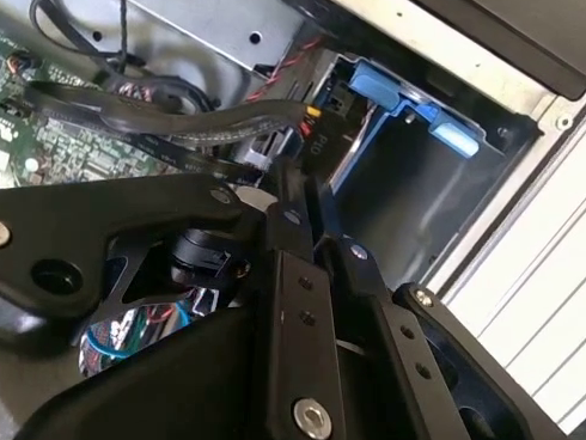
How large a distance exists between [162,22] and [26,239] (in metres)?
0.25

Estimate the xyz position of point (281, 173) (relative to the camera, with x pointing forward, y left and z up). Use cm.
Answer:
(14.8, 0.4, 1.4)

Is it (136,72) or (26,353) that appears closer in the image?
(26,353)

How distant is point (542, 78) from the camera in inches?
5.55

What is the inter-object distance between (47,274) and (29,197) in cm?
1.7

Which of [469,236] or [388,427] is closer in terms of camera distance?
[388,427]

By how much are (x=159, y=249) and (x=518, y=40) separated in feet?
0.38

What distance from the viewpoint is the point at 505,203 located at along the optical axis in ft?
0.52

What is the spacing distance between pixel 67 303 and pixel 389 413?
0.06 meters

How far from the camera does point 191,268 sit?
0.11 m

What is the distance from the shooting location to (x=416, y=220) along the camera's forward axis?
210 millimetres

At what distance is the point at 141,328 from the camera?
310mm

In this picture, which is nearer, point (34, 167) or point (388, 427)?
point (388, 427)

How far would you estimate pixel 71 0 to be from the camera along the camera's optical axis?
27.7 cm

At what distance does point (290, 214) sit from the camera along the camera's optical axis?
127mm

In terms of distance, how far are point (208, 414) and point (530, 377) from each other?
1.307 feet

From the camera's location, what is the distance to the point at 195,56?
0.951 ft

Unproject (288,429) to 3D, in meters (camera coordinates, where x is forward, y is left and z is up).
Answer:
(0.063, 0.001, -0.028)

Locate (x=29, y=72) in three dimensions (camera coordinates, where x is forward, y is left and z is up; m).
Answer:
(0.281, 0.161, 0.090)

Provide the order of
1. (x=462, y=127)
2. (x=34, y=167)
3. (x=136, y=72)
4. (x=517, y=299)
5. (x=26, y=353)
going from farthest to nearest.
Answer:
(x=517, y=299) > (x=34, y=167) > (x=136, y=72) > (x=462, y=127) > (x=26, y=353)

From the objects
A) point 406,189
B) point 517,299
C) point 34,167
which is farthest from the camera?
point 517,299

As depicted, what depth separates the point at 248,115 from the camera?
0.16 meters

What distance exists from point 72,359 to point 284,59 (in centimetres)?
16.6
